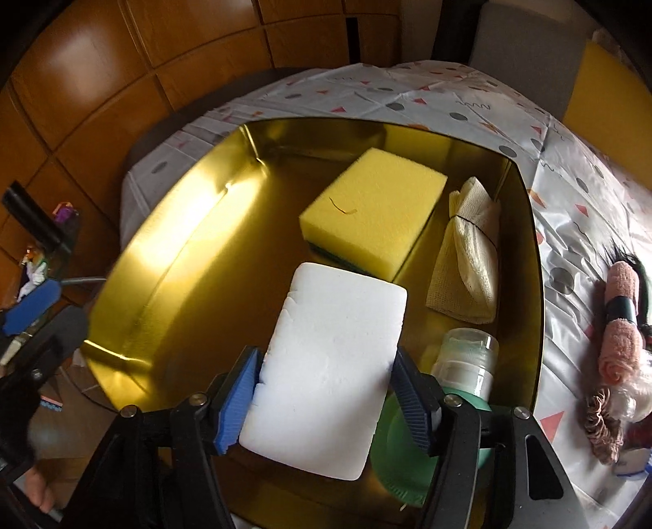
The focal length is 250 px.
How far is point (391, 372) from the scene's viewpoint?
10.2 cm

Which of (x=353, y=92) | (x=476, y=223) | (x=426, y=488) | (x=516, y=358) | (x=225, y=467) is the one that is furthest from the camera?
(x=353, y=92)

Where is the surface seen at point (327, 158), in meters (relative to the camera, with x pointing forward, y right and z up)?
(0.237, 0.003, 0.130)

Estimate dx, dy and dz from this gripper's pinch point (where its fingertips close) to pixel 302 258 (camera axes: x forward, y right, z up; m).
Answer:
(0.056, -0.017, 0.055)

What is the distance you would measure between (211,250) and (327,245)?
11.0cm

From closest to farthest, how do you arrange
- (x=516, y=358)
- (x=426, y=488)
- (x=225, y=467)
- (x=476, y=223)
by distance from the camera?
(x=426, y=488)
(x=516, y=358)
(x=225, y=467)
(x=476, y=223)

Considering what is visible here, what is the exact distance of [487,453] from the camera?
73 millimetres

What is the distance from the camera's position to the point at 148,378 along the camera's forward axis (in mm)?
155

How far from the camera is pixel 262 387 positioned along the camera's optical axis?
0.099 m

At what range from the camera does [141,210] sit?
0.862ft

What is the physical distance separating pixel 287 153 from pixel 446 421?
276mm

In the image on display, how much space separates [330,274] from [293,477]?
12.1cm

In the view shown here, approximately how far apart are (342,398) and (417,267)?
10.8 cm

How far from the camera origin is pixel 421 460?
82mm

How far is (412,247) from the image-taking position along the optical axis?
0.149 metres

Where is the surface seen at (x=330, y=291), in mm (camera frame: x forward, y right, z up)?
(117, 3, -4)

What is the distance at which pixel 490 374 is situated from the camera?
9.6 cm

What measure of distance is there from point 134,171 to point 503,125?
65.3 cm

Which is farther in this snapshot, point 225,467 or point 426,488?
point 225,467

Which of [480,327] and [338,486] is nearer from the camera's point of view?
[338,486]

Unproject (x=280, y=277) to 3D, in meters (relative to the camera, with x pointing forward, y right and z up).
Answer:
(0.180, -0.031, 0.005)

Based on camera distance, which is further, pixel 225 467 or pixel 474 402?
pixel 225 467

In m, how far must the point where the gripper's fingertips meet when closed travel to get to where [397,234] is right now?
0.080

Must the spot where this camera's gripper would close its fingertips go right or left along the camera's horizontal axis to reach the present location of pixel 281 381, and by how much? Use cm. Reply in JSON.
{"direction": "left", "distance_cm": 1.9}

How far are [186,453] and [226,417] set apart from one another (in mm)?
21

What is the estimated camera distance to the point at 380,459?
100 millimetres

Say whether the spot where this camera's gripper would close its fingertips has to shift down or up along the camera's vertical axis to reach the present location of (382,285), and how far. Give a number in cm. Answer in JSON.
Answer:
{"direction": "up", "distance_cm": 3.6}
